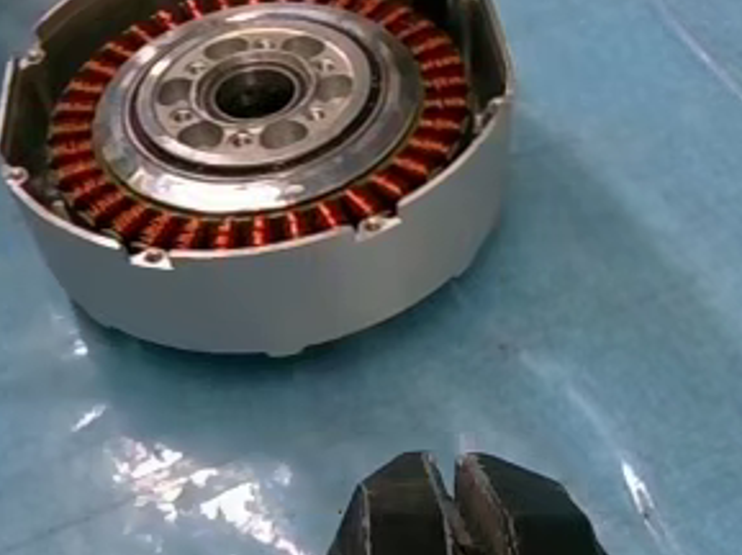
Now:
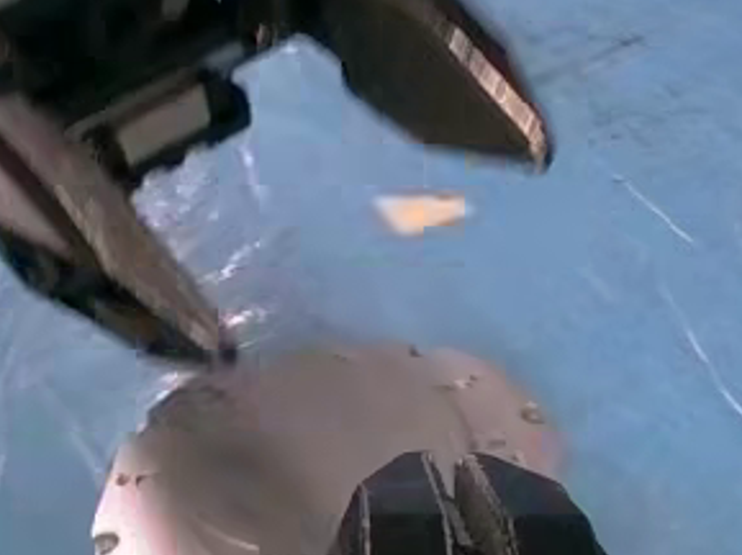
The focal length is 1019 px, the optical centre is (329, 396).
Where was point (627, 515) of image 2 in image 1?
[556, 131]
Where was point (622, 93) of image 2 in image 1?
out of view
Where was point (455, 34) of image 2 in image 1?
out of view
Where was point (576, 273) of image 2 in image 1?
out of view
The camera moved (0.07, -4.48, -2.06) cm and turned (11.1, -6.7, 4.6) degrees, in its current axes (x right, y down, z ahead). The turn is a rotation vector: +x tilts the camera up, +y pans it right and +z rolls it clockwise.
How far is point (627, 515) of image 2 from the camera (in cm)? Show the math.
Same point in image 1: (556, 131)
Lens distortion: small
With the camera's turn undone = (556, 131) rotated by (-11.1, 6.7, -4.6) degrees = (661, 307)
Parallax in y = 307 − 515 = -208 px
Pixels from centre = 307 − 396 = -89 px
Depth = (focal length × move down − pixels from centre × move ahead) / parallax = (1019 × (-4.48) − (-89) × (-2.06)) / (-208) = (-4565.12 − 183.34) / (-208) = -4748.46 / (-208) = 22.8 cm
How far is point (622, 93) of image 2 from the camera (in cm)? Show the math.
Same point in image 1: out of view, so can't triangulate
Depth by eye ≈ 35.2 cm
